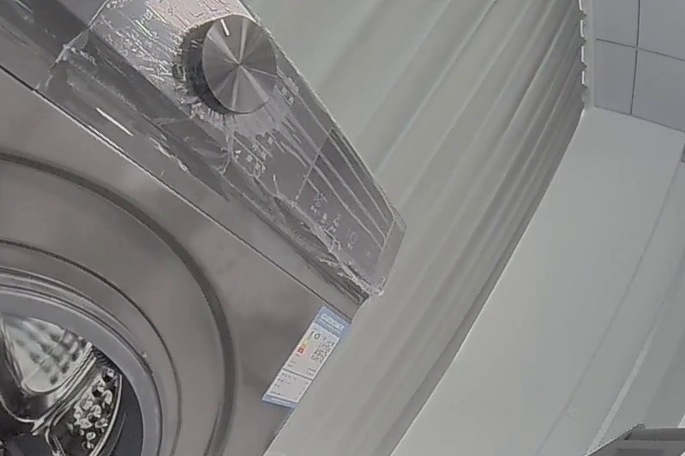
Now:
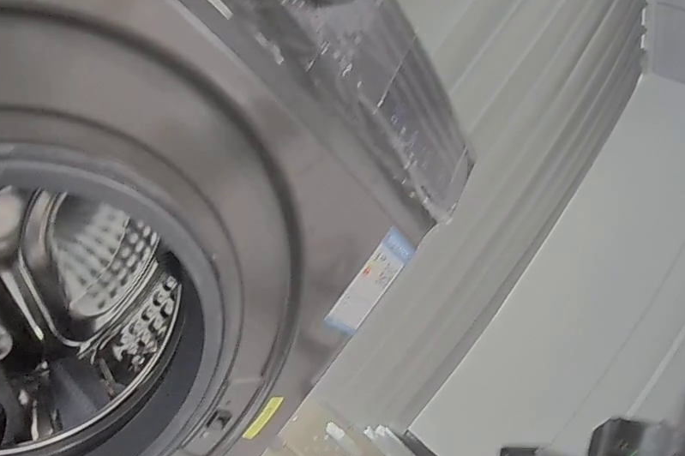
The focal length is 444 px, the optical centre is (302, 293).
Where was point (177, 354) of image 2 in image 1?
[121, 440]
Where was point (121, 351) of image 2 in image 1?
[74, 426]
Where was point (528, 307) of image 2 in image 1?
[487, 345]
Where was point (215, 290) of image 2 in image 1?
[149, 384]
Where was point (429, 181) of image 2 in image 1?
[356, 260]
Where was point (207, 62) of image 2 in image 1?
[121, 180]
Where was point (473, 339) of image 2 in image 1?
[435, 381]
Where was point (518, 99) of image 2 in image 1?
[461, 147]
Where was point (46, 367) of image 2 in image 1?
[1, 445]
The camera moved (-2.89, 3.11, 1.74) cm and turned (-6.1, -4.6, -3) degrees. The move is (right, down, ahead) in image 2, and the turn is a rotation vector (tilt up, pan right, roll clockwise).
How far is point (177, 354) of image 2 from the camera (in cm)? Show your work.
In image 1: (121, 440)
Lens distortion: too large to triangulate
Depth by eye ≈ 38.5 cm
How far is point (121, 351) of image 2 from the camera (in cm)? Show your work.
In image 1: (74, 426)
Lens distortion: too large to triangulate
Depth by eye ≈ 61.7 cm
